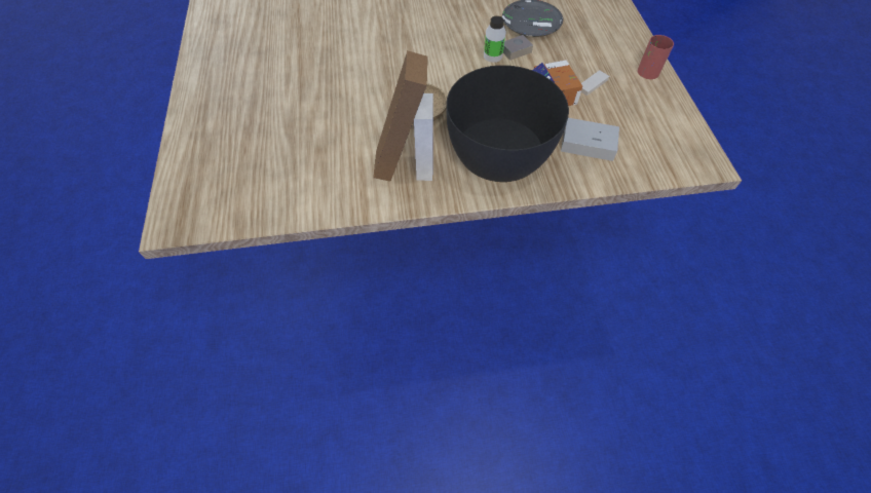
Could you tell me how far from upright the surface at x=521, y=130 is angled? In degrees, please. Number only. 89
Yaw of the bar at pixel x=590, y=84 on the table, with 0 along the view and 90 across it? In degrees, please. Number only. 47
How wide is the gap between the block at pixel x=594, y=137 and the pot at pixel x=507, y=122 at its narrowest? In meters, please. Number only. 0.023
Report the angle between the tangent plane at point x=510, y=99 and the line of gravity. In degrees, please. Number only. 16
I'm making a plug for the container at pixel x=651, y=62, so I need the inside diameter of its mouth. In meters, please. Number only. 0.047
